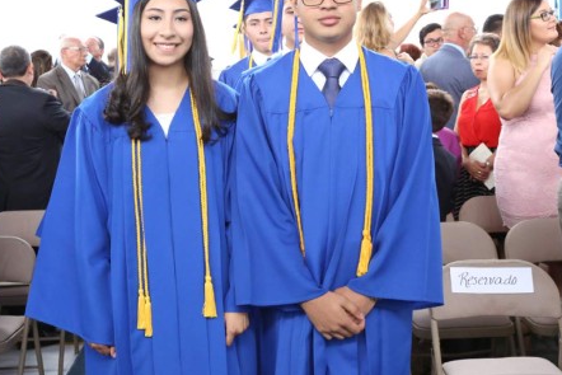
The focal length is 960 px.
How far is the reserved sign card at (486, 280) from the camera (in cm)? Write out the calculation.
Opposite edges: (449, 280), (533, 280)
Physical span ≈ 30.2 cm
Apparent span = 533 − 449 = 84 px
Depth = focal length × physical span / apparent span = 960 × 30.2 / 84 = 345.1 cm
